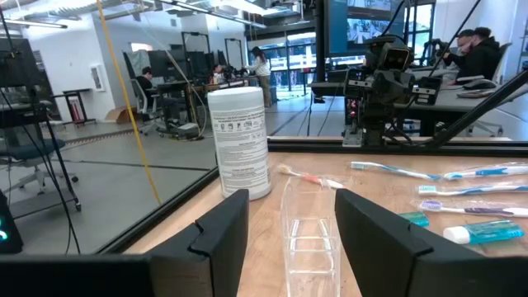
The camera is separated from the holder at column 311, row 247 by 0.377 m.
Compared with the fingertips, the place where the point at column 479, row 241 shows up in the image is lower.
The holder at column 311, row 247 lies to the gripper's right.
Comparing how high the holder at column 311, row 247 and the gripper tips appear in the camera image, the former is lower.
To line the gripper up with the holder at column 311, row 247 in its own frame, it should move 0.053 m to the right and 0.201 m down.
